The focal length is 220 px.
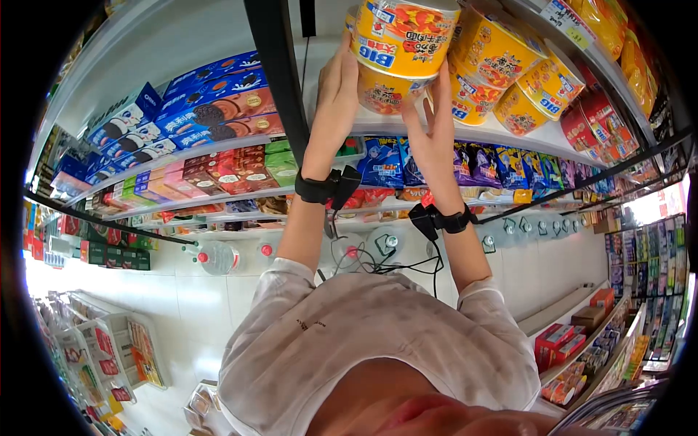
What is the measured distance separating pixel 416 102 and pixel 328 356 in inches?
15.85

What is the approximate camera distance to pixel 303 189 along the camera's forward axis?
29.9 cm

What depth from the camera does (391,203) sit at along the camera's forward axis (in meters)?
0.895

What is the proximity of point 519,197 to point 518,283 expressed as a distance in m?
1.202

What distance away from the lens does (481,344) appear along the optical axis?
0.741 ft

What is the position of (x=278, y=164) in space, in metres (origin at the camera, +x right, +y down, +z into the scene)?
(-0.196, -0.134, 0.468)

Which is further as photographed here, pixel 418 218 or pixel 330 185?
pixel 418 218

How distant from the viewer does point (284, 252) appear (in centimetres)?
35.3

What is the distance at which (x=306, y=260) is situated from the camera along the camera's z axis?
0.372 meters

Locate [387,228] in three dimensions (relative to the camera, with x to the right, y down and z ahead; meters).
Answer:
(0.128, 0.028, 1.255)

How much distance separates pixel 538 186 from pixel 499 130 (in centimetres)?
47.8

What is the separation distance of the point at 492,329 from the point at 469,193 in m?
0.798

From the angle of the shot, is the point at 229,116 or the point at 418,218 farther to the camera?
the point at 418,218

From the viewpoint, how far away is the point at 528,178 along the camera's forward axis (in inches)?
25.83

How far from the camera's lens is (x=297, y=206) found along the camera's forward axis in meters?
0.325

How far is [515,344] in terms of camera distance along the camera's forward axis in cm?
20.6

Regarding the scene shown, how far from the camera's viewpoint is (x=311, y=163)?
10.91 inches

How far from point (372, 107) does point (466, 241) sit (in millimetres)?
276

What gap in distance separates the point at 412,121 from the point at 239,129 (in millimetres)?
260

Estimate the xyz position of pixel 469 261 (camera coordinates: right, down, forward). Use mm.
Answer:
(185, 68, 361)
